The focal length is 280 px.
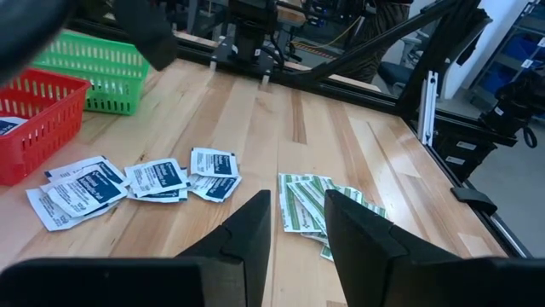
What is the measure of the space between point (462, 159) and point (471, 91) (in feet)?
12.721

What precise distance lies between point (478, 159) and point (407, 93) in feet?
0.799

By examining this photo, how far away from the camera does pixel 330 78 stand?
2.036ft

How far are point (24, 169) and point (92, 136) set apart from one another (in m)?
0.078

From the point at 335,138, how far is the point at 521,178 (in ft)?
9.310

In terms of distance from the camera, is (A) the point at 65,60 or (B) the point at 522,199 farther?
(B) the point at 522,199

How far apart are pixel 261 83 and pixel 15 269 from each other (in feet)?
1.759

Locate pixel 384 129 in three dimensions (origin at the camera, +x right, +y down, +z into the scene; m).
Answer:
(0.209, -0.051, 0.521)

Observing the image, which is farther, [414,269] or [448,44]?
[448,44]

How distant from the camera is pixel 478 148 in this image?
62.0cm

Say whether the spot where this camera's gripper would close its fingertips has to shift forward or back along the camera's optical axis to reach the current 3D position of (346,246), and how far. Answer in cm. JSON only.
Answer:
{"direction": "back", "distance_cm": 2.6}

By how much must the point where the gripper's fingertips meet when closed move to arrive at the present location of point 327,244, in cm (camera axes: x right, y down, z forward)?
(3.9, 6.2, 14.6)

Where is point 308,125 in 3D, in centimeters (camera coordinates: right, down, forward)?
(5.6, -4.9, 44.9)

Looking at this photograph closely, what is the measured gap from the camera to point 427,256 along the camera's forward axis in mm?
58

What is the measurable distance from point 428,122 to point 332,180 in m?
0.303

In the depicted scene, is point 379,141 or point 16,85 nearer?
point 16,85

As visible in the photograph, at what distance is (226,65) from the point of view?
540 mm

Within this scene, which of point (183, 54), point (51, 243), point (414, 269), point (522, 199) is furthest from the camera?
point (522, 199)

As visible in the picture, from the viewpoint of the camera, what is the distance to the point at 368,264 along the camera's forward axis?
0.069 m

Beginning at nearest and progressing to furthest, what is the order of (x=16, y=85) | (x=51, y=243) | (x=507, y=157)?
(x=51, y=243) → (x=16, y=85) → (x=507, y=157)

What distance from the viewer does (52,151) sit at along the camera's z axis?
0.255 m

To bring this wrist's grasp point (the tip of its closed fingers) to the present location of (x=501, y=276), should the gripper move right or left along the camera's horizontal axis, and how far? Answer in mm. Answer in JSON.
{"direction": "right", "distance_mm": 19}

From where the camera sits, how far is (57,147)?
10.25 inches

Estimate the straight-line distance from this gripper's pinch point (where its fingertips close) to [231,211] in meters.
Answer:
0.162

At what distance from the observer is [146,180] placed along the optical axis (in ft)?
0.854

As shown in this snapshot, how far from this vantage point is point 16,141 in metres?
0.199

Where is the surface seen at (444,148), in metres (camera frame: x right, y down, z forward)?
(0.384, -0.017, 0.620)
